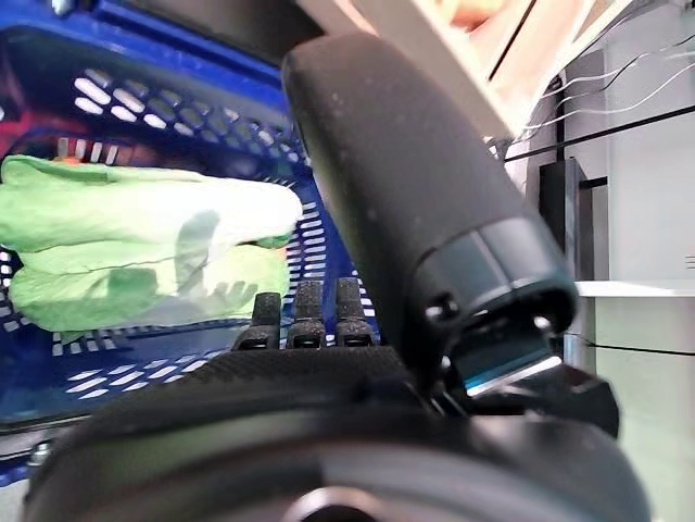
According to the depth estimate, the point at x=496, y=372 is 5.8 centimeters from the camera.
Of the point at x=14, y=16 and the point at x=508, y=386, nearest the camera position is the point at x=508, y=386.
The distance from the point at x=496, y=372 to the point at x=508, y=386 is 0.3 centimeters.
